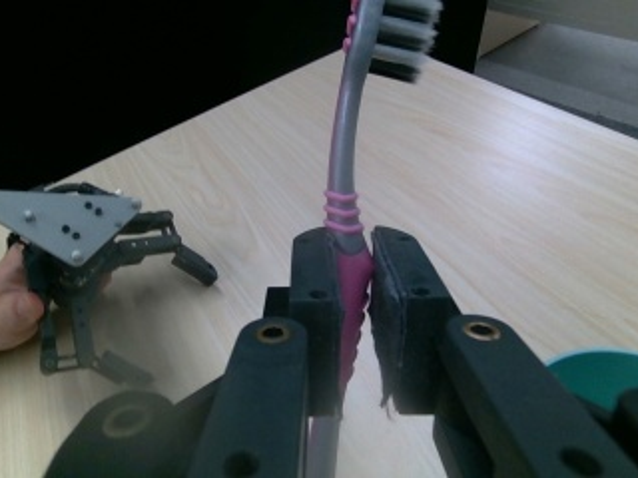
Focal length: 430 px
Question: Is the spot at <76, 341> nearer the camera than the spot at <447, 30>, or is it the reverse?
Answer: spot at <76, 341>

Question: If you measured from the camera, would the spot at <453, 132> or the spot at <571, 196> be closer?
Answer: spot at <571, 196>

Question: Give me the depth of the spot at <274, 166>. (in m)
Answer: 0.483

